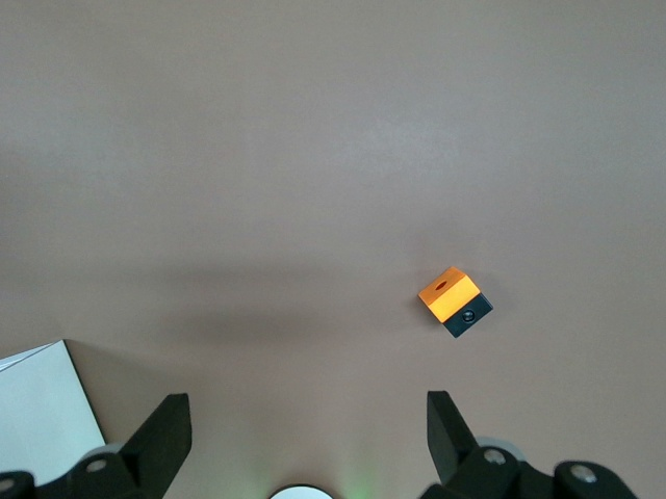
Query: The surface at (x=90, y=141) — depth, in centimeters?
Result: Around 61.9 cm
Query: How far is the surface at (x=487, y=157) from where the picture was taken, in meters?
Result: Around 0.620 m
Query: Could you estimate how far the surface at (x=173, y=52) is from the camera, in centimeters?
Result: Around 60.0 cm
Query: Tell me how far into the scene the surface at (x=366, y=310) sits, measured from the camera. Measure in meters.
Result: Around 0.656 m
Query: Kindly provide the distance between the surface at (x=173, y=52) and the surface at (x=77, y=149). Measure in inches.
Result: Around 8.3 in
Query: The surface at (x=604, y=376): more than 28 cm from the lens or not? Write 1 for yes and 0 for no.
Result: 1
